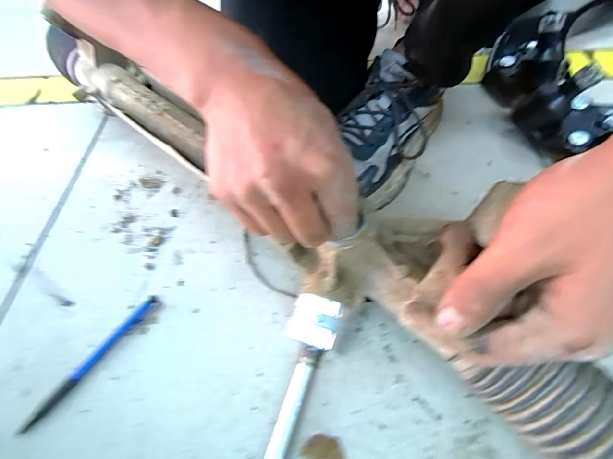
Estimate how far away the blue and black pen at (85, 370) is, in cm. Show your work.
Edges: (19, 433), (156, 296)
True span parallel to the image plane ~ 17.4 cm
Span in the image = sqrt((156 - 19)**2 + (433 - 296)**2) = 194 px
Focal length ~ 300 px
Depth = focal length * true span / span in the image = 300 * 17.4 / 194 = 26.9 cm
